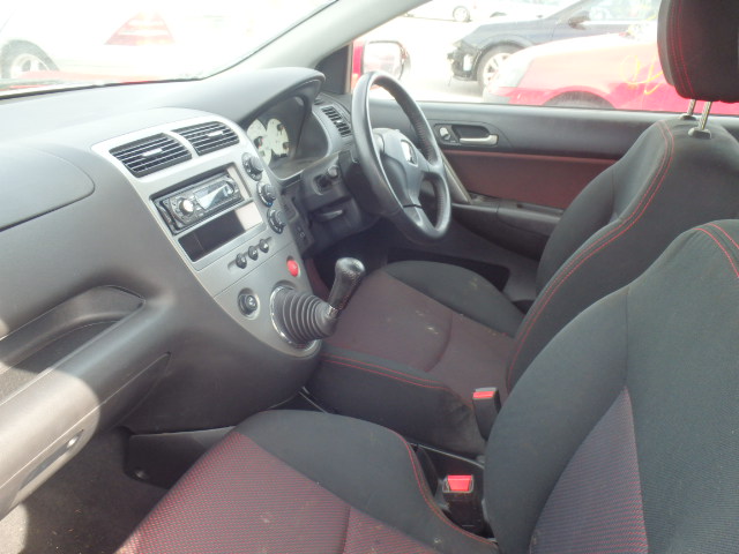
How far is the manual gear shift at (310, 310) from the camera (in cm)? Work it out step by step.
Edges: (271, 315), (365, 273)
Actual size ≈ 17.5 cm
Size in pixels = √((365 − 271)² + (315 − 273)²) = 103 px
Focal length ≈ 600 px
Distance from the camera = focal length × actual size / size in pixels = 600 × 17.5 / 103 = 101.9 cm
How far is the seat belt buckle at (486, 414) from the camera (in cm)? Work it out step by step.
Edges: (481, 387), (487, 440)
Actual size ≈ 9.6 cm
Size in pixels = √((487 − 481)² + (440 − 387)²) = 53 px
Distance from the camera = focal length × actual size / size in pixels = 600 × 9.6 / 53 = 108.7 cm
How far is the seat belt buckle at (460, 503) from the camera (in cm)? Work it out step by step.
Edges: (456, 474), (471, 531)
Actual size ≈ 8.6 cm
Size in pixels = √((471 − 456)² + (531 − 474)²) = 59 px
Distance from the camera = focal length × actual size / size in pixels = 600 × 8.6 / 59 = 87.5 cm
